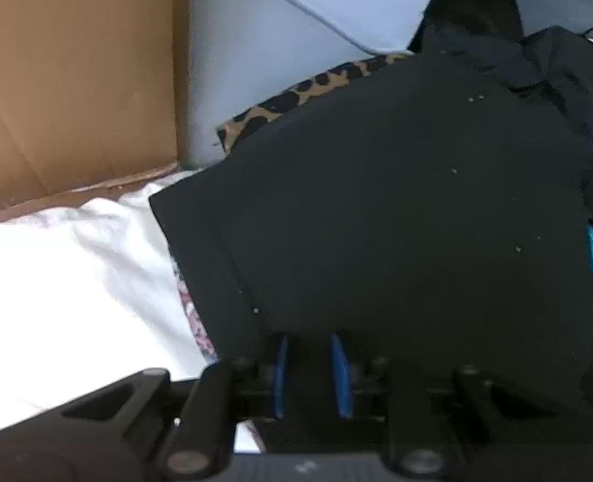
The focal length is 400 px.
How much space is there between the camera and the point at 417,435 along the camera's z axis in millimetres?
64

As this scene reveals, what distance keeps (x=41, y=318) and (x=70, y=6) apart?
179 mm

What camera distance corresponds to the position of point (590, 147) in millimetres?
248

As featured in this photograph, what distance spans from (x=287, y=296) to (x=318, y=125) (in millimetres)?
100

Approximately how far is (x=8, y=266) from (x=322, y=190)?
0.692 ft

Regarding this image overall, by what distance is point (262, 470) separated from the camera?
56mm

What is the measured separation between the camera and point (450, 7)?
0.382m

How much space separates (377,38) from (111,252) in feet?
0.857

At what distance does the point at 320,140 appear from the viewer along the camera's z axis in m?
0.203

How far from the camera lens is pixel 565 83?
32.0 centimetres

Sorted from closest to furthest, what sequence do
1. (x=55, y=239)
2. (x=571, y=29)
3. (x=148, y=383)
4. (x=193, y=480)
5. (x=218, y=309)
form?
1. (x=193, y=480)
2. (x=148, y=383)
3. (x=218, y=309)
4. (x=55, y=239)
5. (x=571, y=29)

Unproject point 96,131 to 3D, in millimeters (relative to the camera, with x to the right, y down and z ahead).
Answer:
(-132, -72, 230)

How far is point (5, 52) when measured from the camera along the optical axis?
14.9 centimetres

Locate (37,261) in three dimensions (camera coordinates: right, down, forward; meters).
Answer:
(-0.170, 0.013, 0.219)

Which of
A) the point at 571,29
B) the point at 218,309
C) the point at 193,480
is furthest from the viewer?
the point at 571,29

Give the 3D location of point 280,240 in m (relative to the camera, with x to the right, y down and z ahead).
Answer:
(-0.007, 0.000, 0.171)

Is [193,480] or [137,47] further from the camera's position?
[137,47]

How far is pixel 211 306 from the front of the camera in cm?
15.1

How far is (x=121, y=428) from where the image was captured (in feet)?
0.215

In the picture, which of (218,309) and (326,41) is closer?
(218,309)

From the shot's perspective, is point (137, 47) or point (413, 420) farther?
point (137, 47)

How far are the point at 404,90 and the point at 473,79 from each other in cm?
6.5
